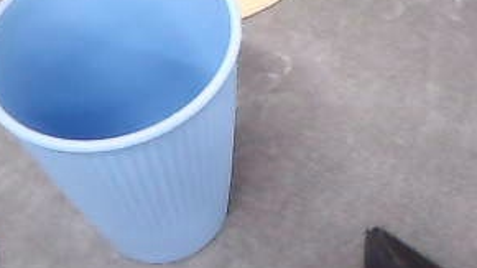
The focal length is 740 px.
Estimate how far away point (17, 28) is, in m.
0.249
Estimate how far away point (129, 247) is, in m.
0.284
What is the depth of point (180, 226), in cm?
26.7
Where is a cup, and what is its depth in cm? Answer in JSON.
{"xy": [106, 56], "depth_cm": 28.4}
